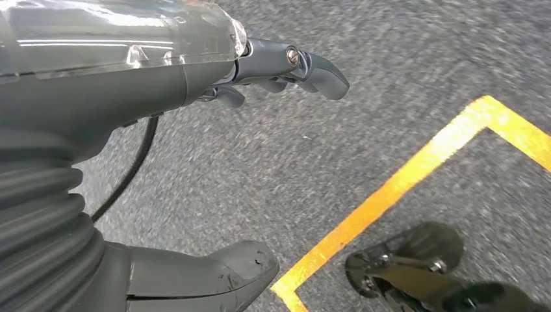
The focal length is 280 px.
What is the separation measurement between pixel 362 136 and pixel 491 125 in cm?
24.3

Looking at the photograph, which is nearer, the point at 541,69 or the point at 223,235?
the point at 541,69

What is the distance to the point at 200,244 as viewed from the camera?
32.27 inches

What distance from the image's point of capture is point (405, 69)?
1.958ft

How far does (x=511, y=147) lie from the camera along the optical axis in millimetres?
530

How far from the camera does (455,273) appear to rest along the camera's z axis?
1.879ft

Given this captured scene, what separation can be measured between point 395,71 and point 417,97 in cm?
7.3

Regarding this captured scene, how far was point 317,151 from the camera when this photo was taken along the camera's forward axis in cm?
67.8

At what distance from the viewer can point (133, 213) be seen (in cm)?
92.4

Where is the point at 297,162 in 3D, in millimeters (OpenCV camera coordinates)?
(56, 10, 699)

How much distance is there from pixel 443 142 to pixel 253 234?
499mm

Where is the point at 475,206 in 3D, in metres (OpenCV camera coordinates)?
(0.399, 0.096, 0.554)

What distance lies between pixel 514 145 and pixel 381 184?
0.823 ft

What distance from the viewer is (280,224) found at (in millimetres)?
720

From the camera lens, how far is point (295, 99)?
0.696 metres

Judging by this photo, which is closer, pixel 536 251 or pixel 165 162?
pixel 536 251

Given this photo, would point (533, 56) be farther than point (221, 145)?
No

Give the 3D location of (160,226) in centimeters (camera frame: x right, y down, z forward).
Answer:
(-35.8, 21.4, 87.8)

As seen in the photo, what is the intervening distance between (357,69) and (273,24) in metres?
0.250

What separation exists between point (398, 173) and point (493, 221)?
0.637 ft

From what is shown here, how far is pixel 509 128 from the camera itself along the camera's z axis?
1.737 feet
